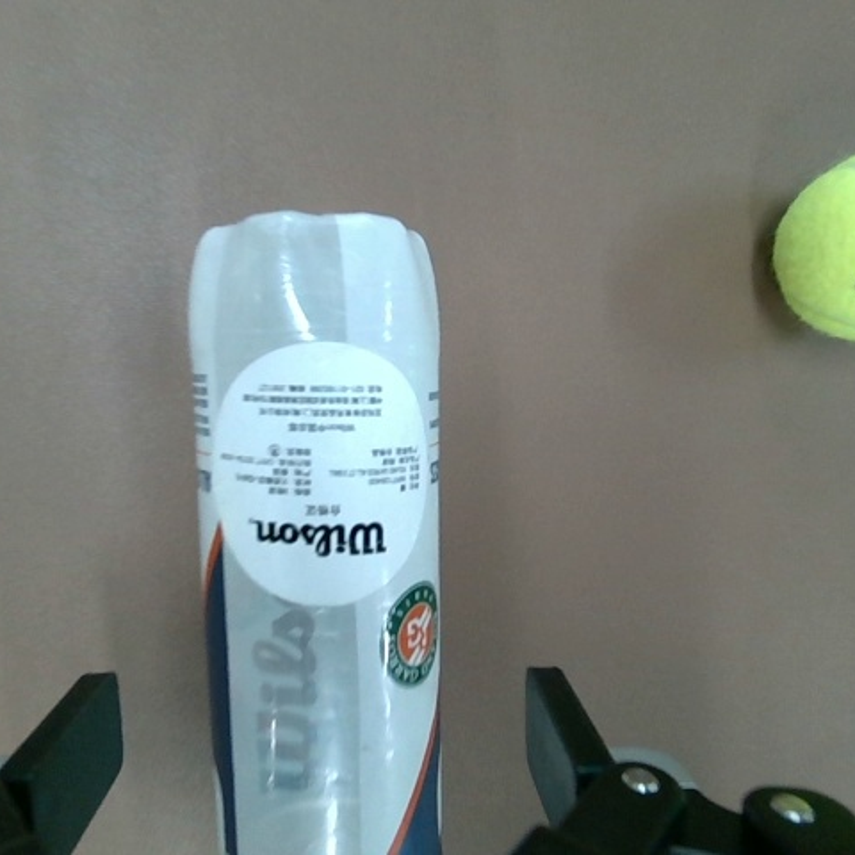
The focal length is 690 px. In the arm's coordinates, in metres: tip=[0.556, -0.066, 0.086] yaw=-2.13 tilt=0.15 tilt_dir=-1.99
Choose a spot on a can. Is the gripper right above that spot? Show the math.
Can: pixel (316, 588)
Where the gripper would land: (315, 643)
Offset right in the picture ≈ 0.001 m
Offset up in the picture ≈ 0.015 m
Picture right, in the arm's axes = (cos(yaw), sin(yaw)) = (cos(-2.13), sin(-2.13)) = (-0.531, -0.848)
Picture up, in the arm's axes = (-sin(yaw), cos(yaw)) = (0.848, -0.531)
Move = offset right × picture right + offset up × picture up = 0.001 × (-0.531, -0.848) + 0.015 × (0.848, -0.531) = (0.012, -0.009) m
Target = tip + move = (0.556, -0.066) + (0.012, -0.009) = (0.568, -0.075) m
Length of the move = √(0.012² + (-0.009)²) = 0.015 m
Lined up (within 0.02 m)? 0.015 < 0.02, so yes
